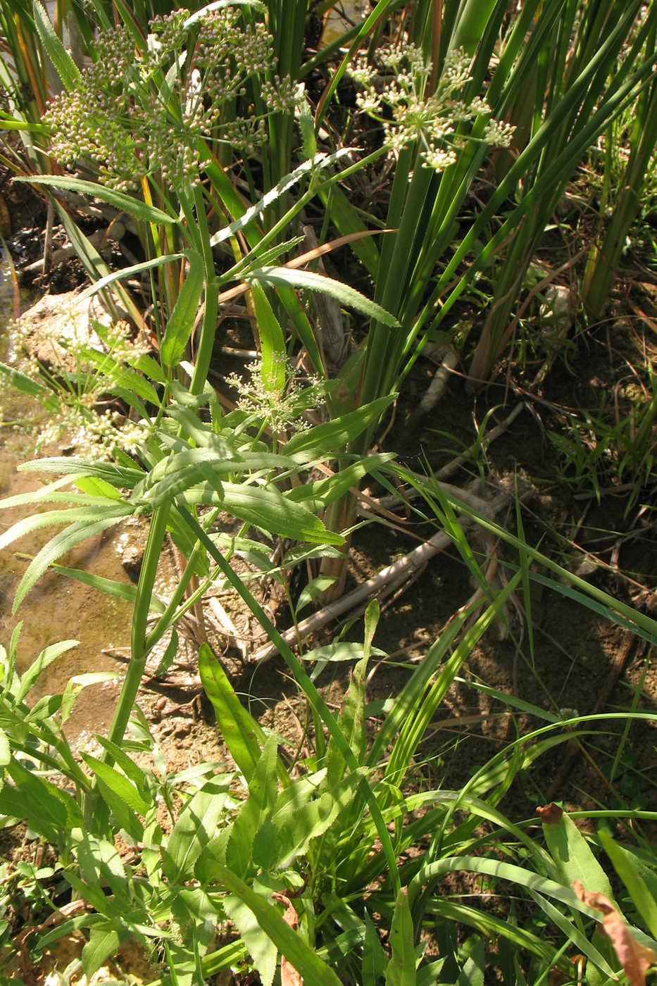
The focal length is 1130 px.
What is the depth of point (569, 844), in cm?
63.3
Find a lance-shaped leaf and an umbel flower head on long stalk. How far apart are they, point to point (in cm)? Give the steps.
Lance-shaped leaf: at (103, 194), depth ≈ 60.3 cm
Umbel flower head on long stalk: at (167, 98), depth ≈ 58.9 cm
Difference across the image ≈ 5.9 cm
Depth difference = 60.3 − 58.9 = 1.4 cm
Total distance = √(difference across the image² + depth difference²) = √(5.9² + 1.4²) = 6.1 cm
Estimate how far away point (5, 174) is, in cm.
121.2
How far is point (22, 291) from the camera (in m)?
1.145
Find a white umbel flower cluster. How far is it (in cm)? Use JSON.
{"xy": [422, 106], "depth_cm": 59.8}
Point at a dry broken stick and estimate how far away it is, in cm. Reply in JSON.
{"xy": [377, 583], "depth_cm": 93.0}
